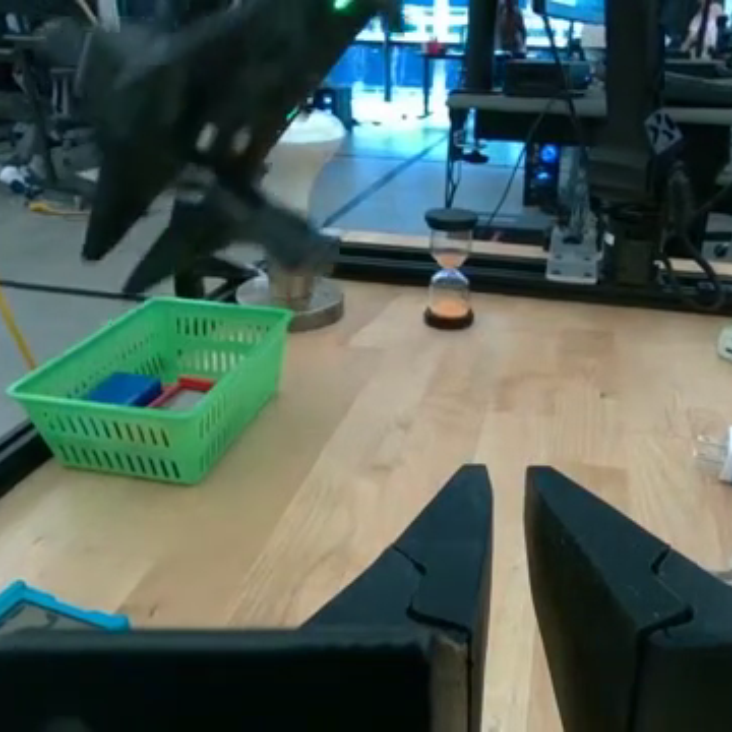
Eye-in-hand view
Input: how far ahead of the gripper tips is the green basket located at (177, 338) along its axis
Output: Along the tool axis, the green basket located at (177, 338) sits beyond the tool tip by 36.1 centimetres.
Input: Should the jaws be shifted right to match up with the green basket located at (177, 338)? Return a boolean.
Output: false
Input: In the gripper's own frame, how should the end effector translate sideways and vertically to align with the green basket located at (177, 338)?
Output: The alignment correction needed for the green basket located at (177, 338) in the gripper frame is 20.5 centimetres to the left and 8.5 centimetres down.
